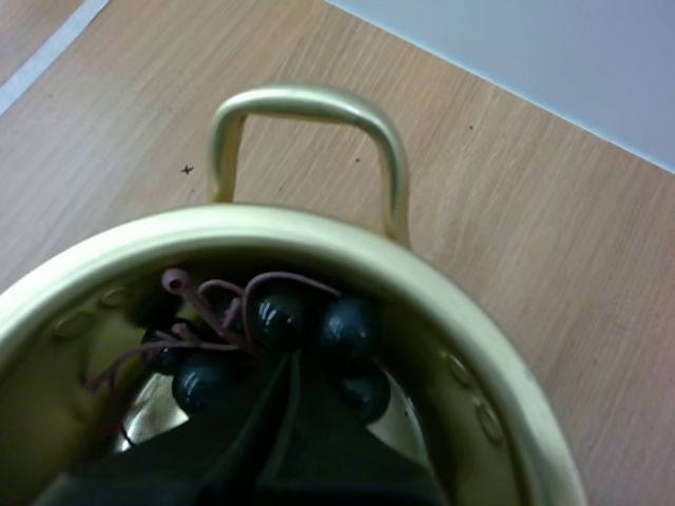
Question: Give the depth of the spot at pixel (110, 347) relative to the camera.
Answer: 0.128 meters

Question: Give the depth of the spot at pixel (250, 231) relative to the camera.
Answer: 0.101 meters

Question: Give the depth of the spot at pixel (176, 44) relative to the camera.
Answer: 0.208 meters

